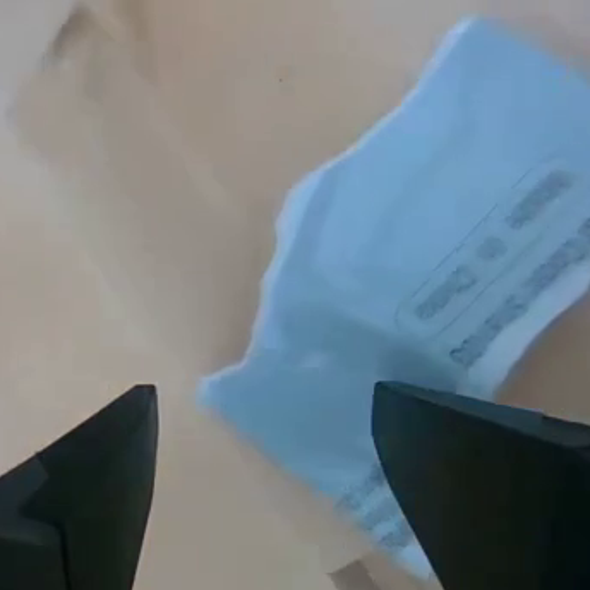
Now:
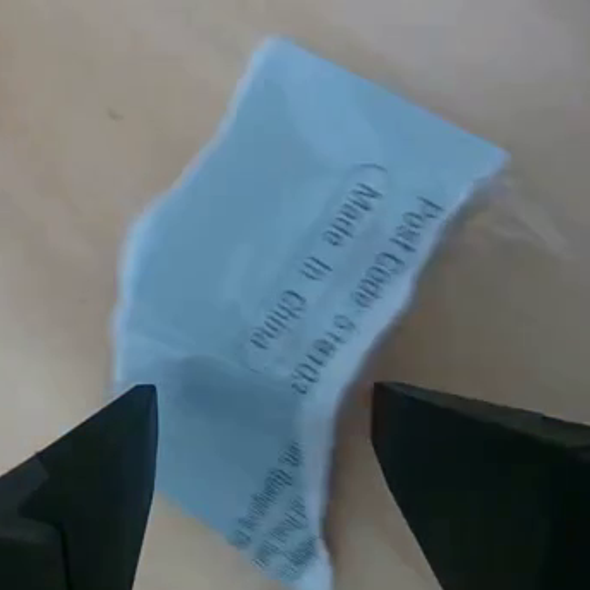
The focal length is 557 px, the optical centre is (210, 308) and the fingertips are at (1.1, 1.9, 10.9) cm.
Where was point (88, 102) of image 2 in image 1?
[256, 63]
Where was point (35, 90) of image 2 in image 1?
[200, 44]
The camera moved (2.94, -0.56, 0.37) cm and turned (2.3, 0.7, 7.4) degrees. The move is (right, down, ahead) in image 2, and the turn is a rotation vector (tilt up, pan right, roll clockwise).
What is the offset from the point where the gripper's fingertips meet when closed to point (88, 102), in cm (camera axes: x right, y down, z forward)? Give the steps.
In image 1: (256, 63)
Lens distortion: small
With the camera's turn undone = (256, 63) rotated by (-2.3, -0.7, -7.4) degrees = (219, 86)
Disparity in x = 219 - 88 = 131 px
Pixels from centre = 219 - 210 = 9 px
Depth = (focal length * move right - pixels from centre * move ahead) / disparity = (557 * 2.94 - 9 * 0.37) / 131 = (1637.58 - 3.33) / 131 = 1634.25 / 131 = 12.5 cm
Right of the camera = (x - centre x) * depth / focal length = (88 - 210) * 12.5 / 557 = -2.7 cm
Down from the camera = (y - centre y) * depth / focal length = (102 - 308) * 12.5 / 557 = -4.6 cm
From the fingertips = (right, down, depth) - fingertips = (-2.7, -4.6, 12.5) - (1.1, 1.9, 10.9) = (-3.8, -6.5, 1.6) cm
Would the fingertips close on that exact spot? no
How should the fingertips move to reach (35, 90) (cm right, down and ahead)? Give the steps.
In image 1: (200, 44)
Lens distortion: small
With the camera's turn undone = (200, 44) rotated by (-2.3, -0.7, -7.4) degrees = (162, 75)
Disparity in x = 162 - 35 = 127 px
Pixels from centre = 162 - 210 = -48 px
Depth = (focal length * move right - pixels from centre * move ahead) / disparity = (557 * 2.94 - (-48) * 0.37) / 127 = (1637.58 - (-17.76)) / 127 = 1655.34 / 127 = 13.0 cm
Right of the camera = (x - centre x) * depth / focal length = (35 - 210) * 13.0 / 557 = -4.1 cm
Down from the camera = (y - centre y) * depth / focal length = (90 - 308) * 13.0 / 557 = -5.1 cm
From the fingertips = (right, down, depth) - fingertips = (-4.1, -5.1, 13.0) - (1.1, 1.9, 10.9) = (-5.2, -7.0, 2.1) cm
Would the fingertips close on that exact spot? no
